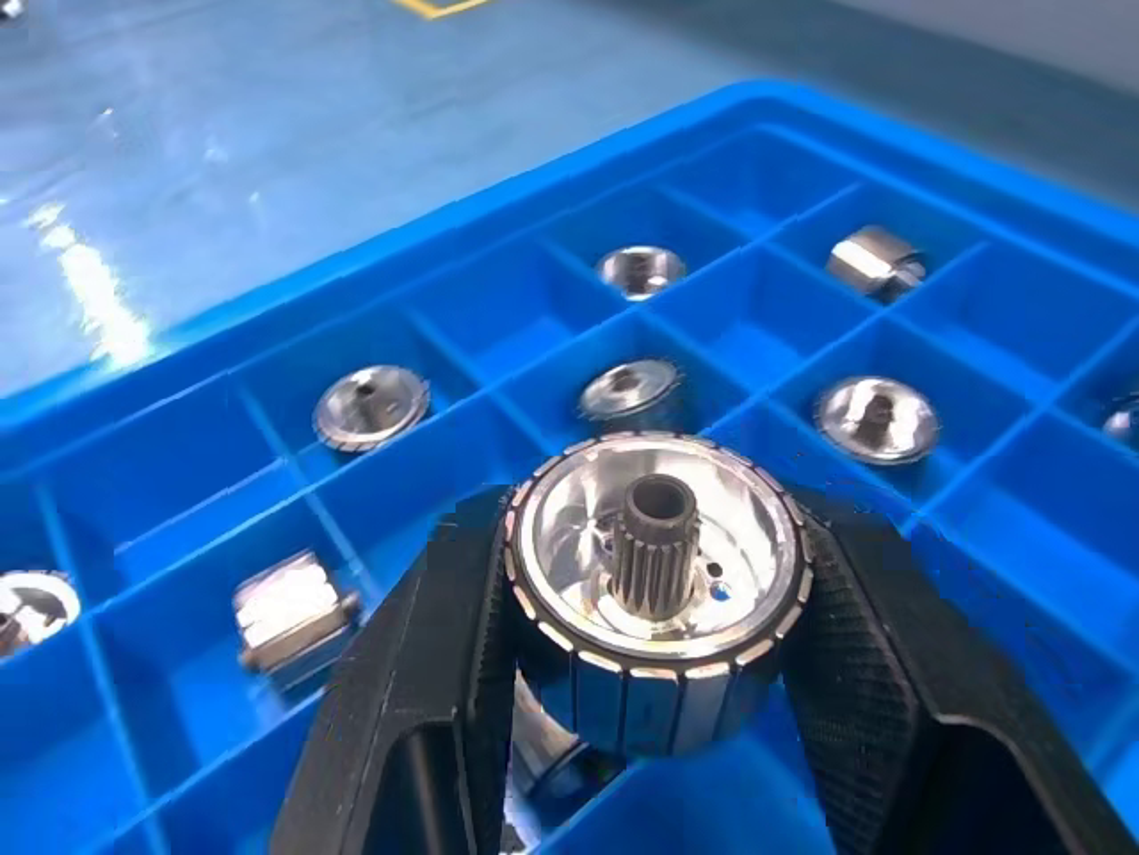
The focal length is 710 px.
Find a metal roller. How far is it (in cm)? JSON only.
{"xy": [655, 570], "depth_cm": 7.3}
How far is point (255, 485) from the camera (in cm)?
21.6
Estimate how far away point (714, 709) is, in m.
0.07
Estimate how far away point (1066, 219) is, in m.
0.21
